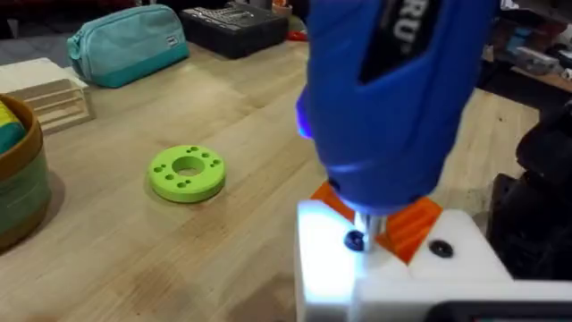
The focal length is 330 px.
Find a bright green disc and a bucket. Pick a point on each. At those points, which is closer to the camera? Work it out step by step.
Bright green disc: pixel (185, 171), depth ≈ 40.9 cm
Bucket: pixel (24, 188), depth ≈ 27.8 cm
Compare the depths: 27.8 < 40.9
Closer to the camera: bucket
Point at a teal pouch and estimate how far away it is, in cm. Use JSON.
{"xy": [128, 44], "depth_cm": 54.7}
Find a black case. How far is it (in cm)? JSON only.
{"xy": [239, 29], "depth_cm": 69.0}
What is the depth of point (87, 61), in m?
0.499
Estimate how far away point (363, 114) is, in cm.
10.9
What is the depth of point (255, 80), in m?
0.648
